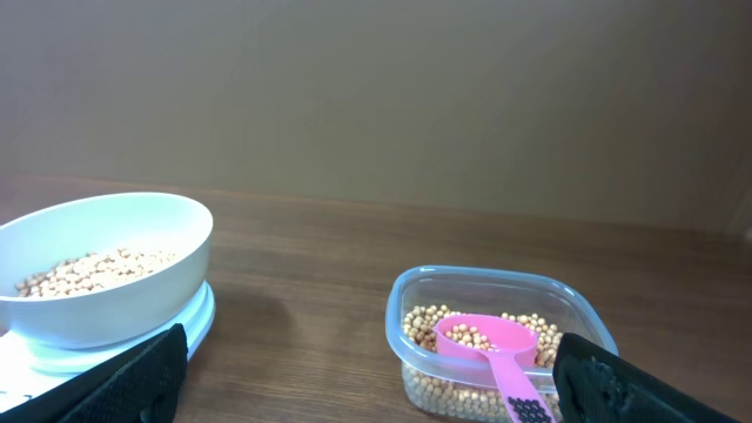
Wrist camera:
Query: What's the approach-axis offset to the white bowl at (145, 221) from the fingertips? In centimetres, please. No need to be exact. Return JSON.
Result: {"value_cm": 26}
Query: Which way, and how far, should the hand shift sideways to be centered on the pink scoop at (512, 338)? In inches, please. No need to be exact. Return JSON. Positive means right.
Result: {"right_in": 4}
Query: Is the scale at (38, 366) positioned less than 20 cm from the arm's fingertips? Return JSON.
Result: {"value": false}
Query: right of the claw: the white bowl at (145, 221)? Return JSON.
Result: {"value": false}
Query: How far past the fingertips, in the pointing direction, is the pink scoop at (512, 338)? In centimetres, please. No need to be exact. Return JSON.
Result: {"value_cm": 16}
